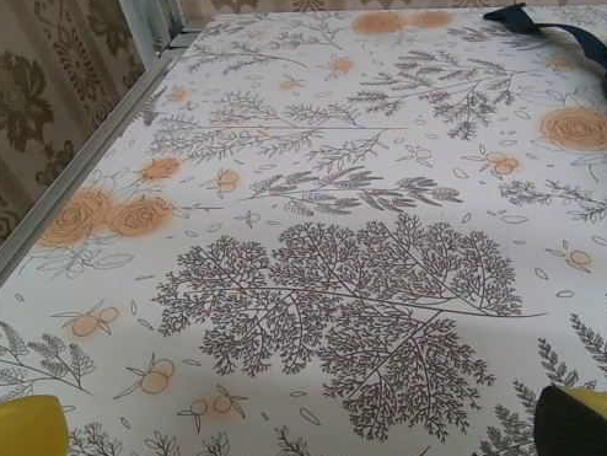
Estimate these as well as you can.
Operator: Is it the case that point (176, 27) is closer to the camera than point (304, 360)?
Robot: no
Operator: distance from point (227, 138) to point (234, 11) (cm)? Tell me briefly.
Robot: Straight-line distance, point (227, 138) to point (234, 11): 22.1 cm.
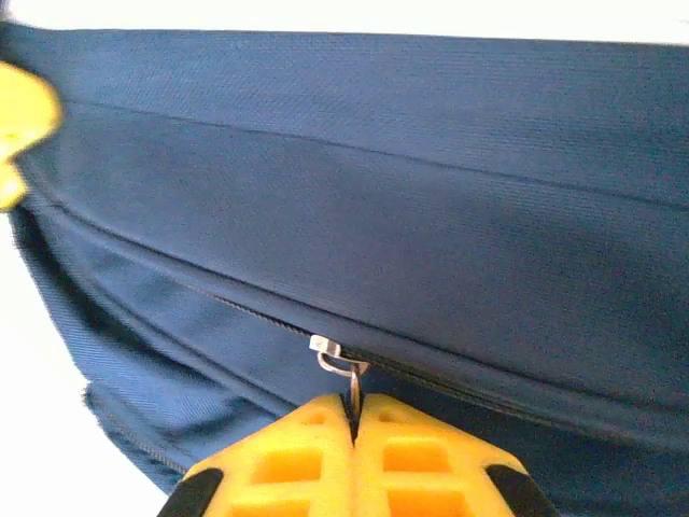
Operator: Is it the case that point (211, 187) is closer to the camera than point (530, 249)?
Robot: no
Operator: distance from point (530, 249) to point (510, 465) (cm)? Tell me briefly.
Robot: Straight-line distance, point (530, 249) to point (510, 465): 3.9 cm.
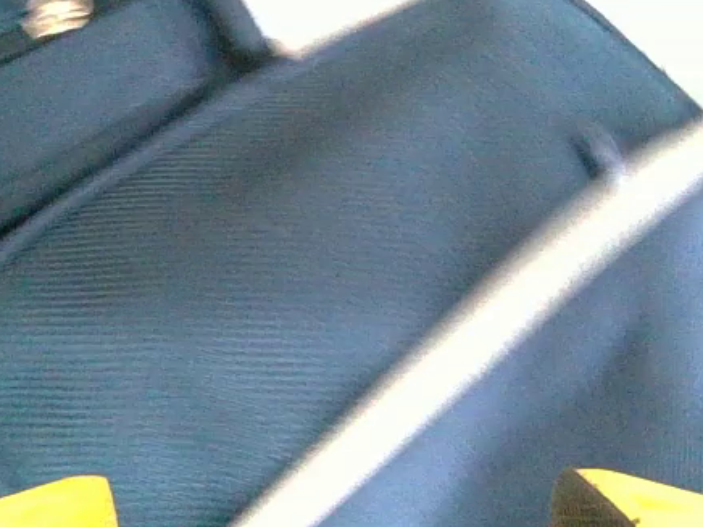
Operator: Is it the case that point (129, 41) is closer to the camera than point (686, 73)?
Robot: yes
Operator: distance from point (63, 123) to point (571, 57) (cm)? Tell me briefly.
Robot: Straight-line distance, point (63, 123) to point (571, 57): 17.7 cm.
